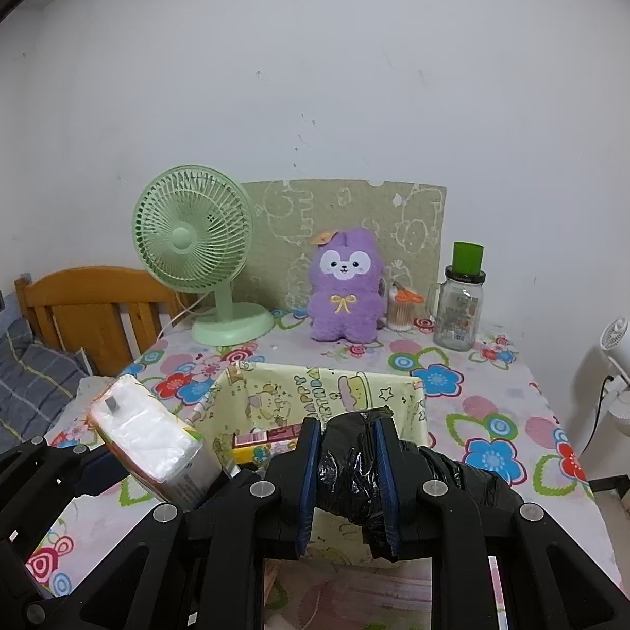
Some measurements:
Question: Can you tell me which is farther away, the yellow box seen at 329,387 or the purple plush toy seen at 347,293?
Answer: purple plush toy

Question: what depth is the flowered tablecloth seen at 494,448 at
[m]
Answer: 0.34

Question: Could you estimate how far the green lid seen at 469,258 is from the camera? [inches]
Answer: 19

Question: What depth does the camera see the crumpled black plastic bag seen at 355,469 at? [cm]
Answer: 10

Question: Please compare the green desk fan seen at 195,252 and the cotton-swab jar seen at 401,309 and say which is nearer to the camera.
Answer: green desk fan

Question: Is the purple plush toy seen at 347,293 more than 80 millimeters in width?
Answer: yep

